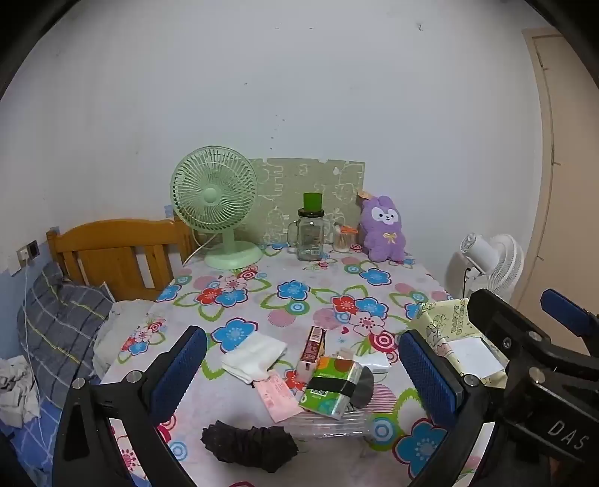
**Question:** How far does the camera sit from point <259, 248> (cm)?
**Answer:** 70.6 cm.

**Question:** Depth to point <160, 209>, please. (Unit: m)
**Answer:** 0.698 m.

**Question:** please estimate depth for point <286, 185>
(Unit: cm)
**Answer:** 70.7 cm.

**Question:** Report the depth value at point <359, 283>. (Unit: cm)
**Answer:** 55.3 cm.

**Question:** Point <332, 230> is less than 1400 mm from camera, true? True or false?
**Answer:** True.

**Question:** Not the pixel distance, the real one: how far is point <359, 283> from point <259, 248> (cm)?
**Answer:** 32.5 cm.

